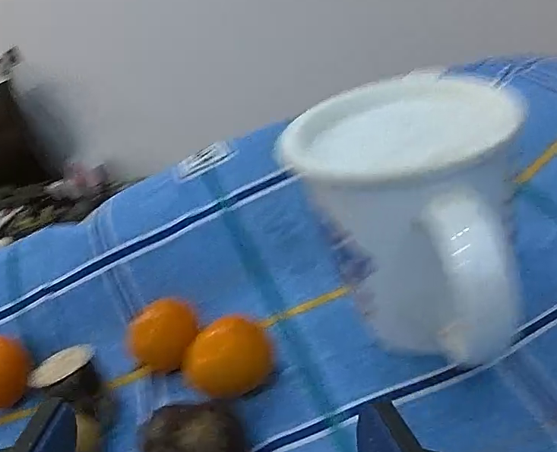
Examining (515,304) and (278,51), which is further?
(278,51)

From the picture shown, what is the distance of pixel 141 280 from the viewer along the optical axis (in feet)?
0.89

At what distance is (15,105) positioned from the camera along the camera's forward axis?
4.826 ft

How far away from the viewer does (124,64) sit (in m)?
1.36

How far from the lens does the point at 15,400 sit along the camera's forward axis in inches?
9.26

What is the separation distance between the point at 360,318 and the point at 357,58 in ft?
3.23

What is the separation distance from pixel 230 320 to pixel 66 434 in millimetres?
113

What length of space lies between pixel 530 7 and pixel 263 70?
703 millimetres

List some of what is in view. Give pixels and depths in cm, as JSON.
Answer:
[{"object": "oranges", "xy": [229, 355], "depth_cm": 19.6}, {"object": "dark fruit", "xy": [196, 447], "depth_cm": 15.6}]

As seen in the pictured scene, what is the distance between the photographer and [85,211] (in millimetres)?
1391

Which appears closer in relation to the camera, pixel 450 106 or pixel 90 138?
pixel 450 106

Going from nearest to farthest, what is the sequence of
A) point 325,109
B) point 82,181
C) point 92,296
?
1. point 325,109
2. point 92,296
3. point 82,181

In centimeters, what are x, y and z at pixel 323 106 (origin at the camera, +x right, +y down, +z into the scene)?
(2.2, -5.6, 21.4)

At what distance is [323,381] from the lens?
0.657ft

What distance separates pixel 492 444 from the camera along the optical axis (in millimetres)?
147

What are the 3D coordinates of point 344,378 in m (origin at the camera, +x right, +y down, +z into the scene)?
(0.031, 0.067, 0.198)

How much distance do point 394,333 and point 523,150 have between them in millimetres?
146

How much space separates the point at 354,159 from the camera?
0.536 ft
